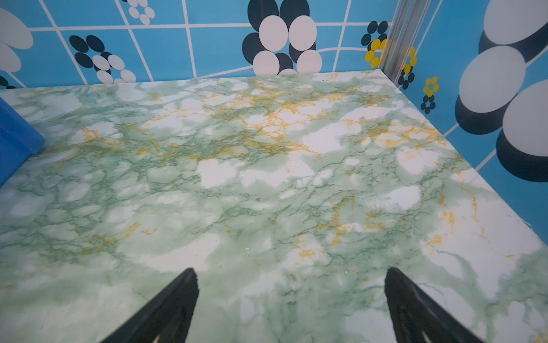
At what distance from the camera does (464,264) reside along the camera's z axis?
0.156m

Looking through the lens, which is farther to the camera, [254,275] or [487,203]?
[487,203]

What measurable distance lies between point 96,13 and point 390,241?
517mm

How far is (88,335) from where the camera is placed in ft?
0.453

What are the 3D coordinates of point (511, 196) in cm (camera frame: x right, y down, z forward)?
(29.8, 2.9, 22.8)

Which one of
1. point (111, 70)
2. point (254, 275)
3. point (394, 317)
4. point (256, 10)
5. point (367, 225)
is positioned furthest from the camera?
point (111, 70)

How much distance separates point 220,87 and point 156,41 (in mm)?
147

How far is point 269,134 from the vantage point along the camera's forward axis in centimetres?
26.2

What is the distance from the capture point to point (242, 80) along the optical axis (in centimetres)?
35.5

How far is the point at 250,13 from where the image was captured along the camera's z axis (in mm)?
339

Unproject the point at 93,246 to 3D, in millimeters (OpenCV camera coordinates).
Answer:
(-151, 59, 173)

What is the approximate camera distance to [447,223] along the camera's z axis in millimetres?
180

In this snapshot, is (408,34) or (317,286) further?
(408,34)

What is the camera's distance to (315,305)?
0.143 m

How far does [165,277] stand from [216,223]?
0.053 meters

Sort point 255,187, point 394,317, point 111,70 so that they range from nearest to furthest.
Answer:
1. point 394,317
2. point 255,187
3. point 111,70

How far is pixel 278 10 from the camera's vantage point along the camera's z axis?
0.339 metres

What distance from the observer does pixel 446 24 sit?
29.1 cm

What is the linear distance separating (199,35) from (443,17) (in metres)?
0.412

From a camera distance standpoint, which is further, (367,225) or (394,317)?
(367,225)

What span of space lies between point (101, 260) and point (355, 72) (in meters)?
0.453

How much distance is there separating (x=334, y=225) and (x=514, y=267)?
151 mm

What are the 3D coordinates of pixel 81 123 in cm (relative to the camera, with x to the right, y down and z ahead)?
(-26.2, -6.2, 27.8)
